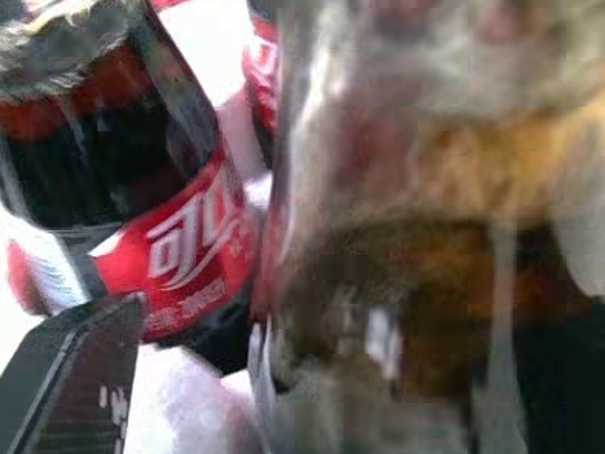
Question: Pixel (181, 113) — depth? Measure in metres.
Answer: The distance from the camera to pixel (181, 113) is 0.123 metres.

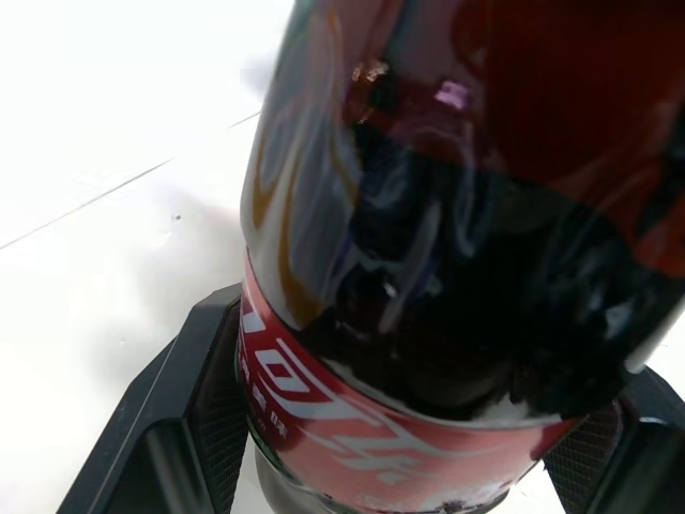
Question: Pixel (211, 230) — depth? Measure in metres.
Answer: The distance from the camera to pixel (211, 230) is 0.197 metres.

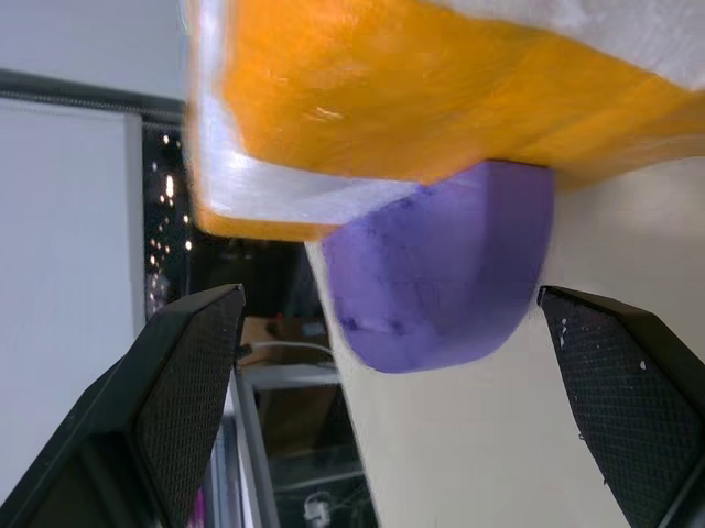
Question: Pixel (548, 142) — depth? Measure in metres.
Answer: The distance from the camera to pixel (548, 142) is 0.089 metres.

